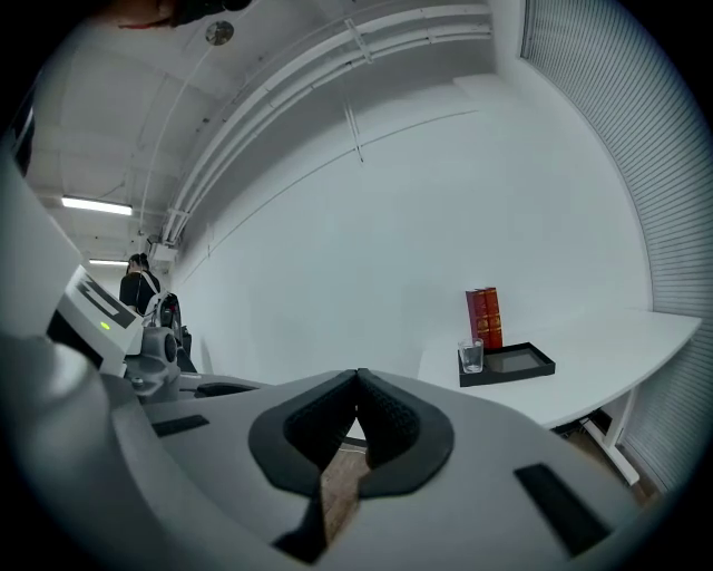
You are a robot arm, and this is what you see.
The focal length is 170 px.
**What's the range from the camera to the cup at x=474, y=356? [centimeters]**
44.7 centimeters

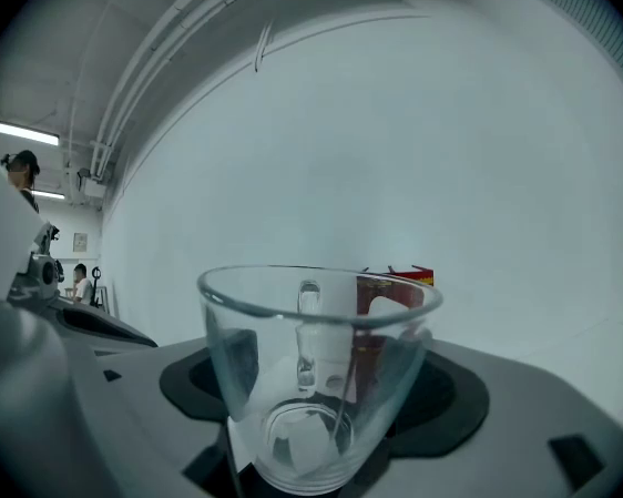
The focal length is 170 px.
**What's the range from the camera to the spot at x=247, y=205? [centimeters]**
50.9 centimeters

